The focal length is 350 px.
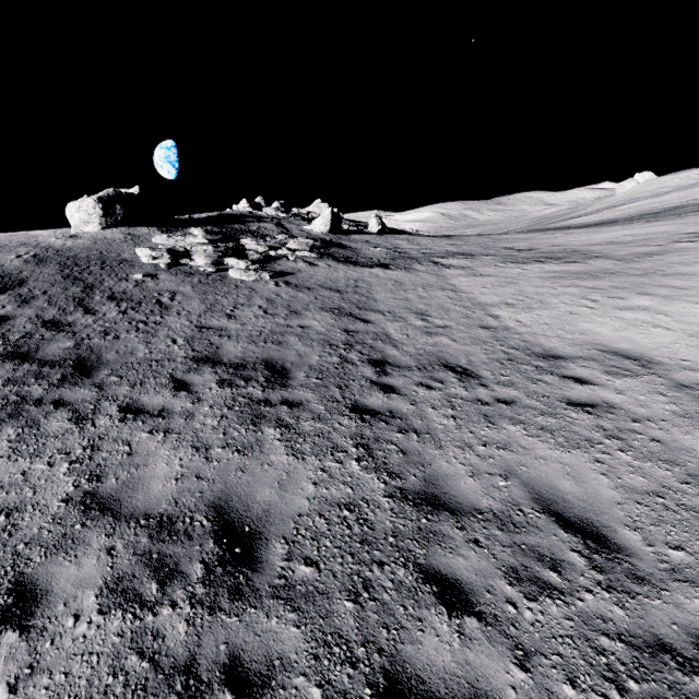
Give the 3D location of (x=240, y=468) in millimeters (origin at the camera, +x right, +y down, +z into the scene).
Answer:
(-1586, 1730, 5102)

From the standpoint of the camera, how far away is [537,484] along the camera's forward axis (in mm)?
4914

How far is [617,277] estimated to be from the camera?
43.5ft

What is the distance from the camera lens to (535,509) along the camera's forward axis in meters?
4.53

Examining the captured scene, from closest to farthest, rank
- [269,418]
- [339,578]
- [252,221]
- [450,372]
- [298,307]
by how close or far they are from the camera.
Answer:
[339,578] → [269,418] → [450,372] → [298,307] → [252,221]

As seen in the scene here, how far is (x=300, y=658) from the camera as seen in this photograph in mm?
3018

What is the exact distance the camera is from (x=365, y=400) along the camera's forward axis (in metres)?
6.88

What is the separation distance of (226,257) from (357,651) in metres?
16.8

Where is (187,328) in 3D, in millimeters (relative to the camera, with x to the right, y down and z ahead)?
(-4619, -607, 9953)

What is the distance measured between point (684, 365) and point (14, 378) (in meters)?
14.2

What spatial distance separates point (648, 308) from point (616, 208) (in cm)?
5308

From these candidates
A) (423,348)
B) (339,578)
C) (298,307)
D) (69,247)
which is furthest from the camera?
(69,247)

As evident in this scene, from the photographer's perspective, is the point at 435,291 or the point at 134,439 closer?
the point at 134,439

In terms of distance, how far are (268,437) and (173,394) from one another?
242 cm

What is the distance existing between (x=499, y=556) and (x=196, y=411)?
5223mm

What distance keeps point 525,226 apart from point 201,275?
77.8 meters

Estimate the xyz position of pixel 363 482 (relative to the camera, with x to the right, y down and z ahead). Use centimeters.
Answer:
(19, 187, 492)

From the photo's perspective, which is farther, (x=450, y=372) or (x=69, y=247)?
(x=69, y=247)

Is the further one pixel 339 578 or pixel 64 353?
pixel 64 353

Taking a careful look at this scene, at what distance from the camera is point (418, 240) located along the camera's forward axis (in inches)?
1135

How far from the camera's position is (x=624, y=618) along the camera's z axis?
3350 mm

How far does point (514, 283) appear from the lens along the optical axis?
14.1 m

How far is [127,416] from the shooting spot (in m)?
6.13
